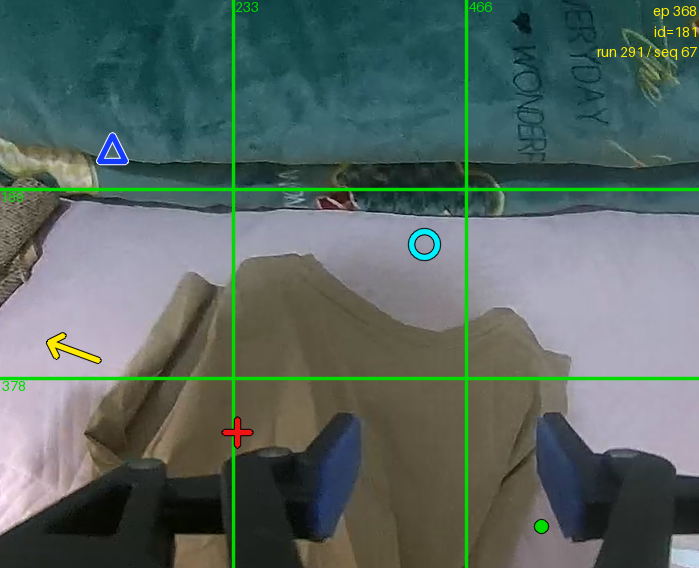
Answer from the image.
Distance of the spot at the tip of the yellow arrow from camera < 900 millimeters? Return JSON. {"value": true}
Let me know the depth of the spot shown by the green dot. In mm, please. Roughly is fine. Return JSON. {"value_mm": 356}
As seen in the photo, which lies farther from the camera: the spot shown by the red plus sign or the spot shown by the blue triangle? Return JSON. {"value": "spot shown by the blue triangle"}
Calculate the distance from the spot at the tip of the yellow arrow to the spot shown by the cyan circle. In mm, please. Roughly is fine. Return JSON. {"value_mm": 404}
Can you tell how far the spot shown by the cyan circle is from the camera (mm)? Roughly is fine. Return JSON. {"value_mm": 537}
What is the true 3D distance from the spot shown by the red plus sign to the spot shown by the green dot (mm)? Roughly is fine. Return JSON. {"value_mm": 243}
